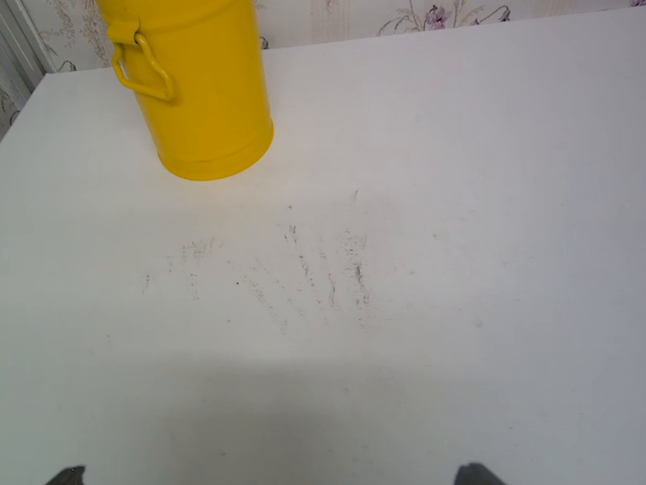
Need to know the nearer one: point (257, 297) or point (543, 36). Point (257, 297).
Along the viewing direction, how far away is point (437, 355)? 0.184 m.
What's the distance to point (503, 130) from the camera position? 0.292 m.
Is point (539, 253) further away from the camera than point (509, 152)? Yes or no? No.
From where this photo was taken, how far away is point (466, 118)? 0.304 m.
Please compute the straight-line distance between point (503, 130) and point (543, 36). 0.146 m.
